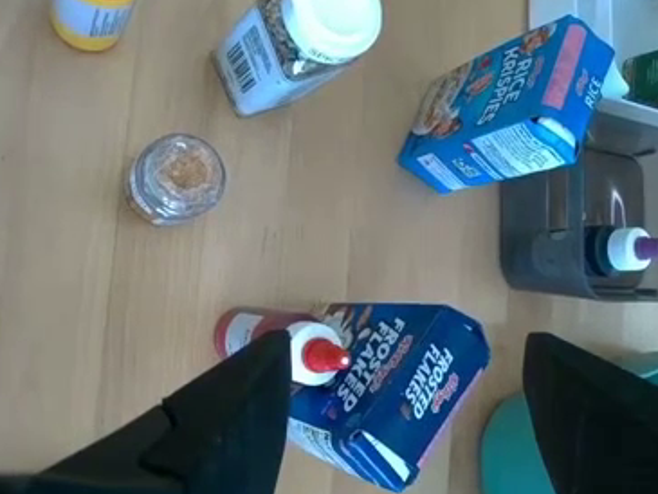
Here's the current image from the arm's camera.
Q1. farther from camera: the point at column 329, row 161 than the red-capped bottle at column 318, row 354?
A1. yes

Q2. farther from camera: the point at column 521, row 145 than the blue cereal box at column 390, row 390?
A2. yes

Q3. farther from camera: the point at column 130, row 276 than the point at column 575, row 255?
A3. no

